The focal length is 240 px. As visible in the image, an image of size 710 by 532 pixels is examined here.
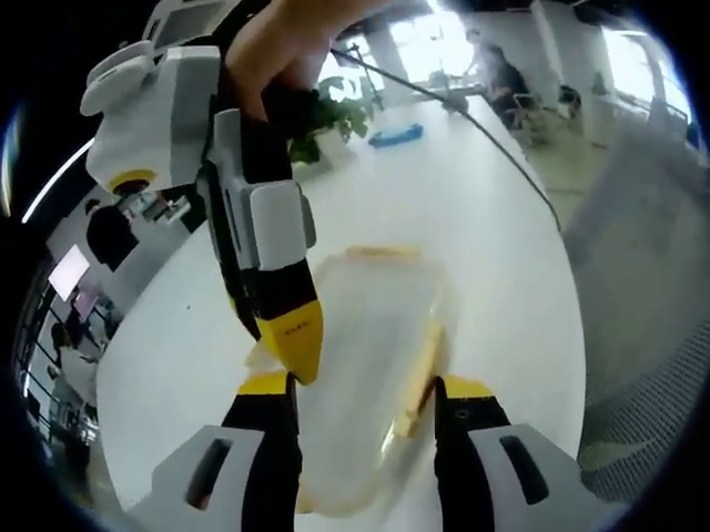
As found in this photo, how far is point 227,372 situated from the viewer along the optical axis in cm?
23.6

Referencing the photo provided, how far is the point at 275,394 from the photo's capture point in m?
0.081

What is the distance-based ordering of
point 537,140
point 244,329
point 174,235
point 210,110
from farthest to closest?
point 537,140 → point 174,235 → point 244,329 → point 210,110

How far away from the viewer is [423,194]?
0.373 meters

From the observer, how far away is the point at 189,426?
0.187 meters

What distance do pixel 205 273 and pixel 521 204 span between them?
64.6cm

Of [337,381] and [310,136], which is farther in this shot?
[310,136]

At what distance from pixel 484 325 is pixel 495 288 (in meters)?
0.042

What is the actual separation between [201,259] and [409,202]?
57.2 centimetres

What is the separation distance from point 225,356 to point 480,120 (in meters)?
0.976

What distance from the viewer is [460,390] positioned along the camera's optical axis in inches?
3.40

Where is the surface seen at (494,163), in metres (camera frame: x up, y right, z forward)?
(0.207, 0.262, 0.381)

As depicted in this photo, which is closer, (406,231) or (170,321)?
(406,231)

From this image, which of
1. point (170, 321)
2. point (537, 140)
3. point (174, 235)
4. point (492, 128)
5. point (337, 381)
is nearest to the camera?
point (337, 381)

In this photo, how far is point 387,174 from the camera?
0.485 m

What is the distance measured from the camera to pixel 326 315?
0.838 feet

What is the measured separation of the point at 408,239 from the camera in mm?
299

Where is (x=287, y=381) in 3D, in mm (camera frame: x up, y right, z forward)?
(-50, -33, 92)

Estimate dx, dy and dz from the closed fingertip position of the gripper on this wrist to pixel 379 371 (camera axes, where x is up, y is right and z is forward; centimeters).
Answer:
(-3.8, 1.8, 6.2)

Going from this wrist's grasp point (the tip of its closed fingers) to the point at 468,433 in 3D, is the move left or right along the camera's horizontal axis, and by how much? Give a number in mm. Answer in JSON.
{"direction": "right", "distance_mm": 37}

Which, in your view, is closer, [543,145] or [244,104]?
[244,104]

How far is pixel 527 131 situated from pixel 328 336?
3.460 meters

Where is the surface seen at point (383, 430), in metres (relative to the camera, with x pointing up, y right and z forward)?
(-0.123, 0.016, 0.148)

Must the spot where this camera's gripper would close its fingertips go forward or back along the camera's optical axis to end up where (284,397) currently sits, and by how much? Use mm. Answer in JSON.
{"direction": "back", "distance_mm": 45}

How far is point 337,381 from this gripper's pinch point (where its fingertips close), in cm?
8.6

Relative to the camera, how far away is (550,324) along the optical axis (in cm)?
15.1

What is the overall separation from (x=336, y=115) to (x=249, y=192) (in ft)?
2.166
